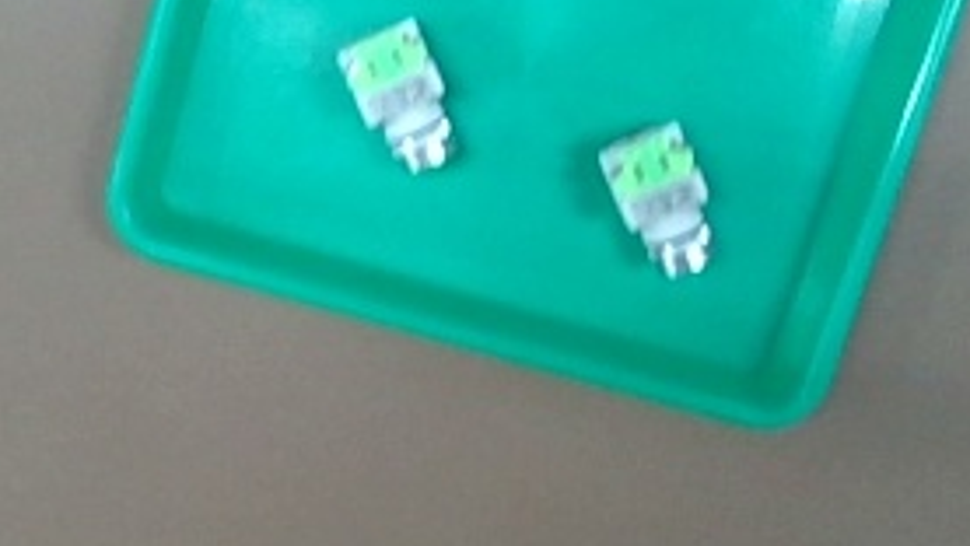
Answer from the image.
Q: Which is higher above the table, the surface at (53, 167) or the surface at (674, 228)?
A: surface at (674, 228)
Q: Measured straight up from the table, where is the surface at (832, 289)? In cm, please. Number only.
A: 2.6
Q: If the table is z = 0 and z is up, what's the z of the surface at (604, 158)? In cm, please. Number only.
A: 2.7
